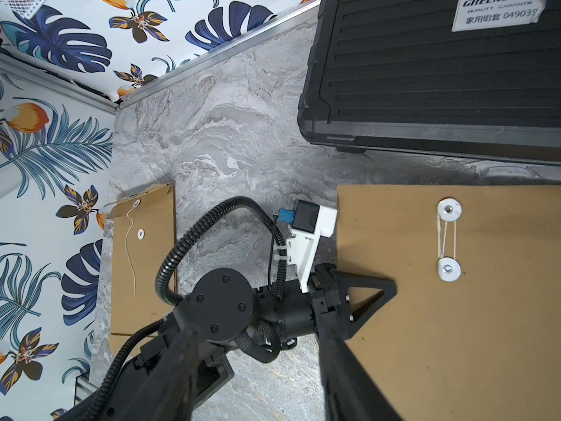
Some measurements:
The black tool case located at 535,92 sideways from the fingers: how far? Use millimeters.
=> right by 247
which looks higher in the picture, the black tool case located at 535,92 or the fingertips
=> the black tool case located at 535,92
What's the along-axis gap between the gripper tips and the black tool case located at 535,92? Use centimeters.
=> 18.7
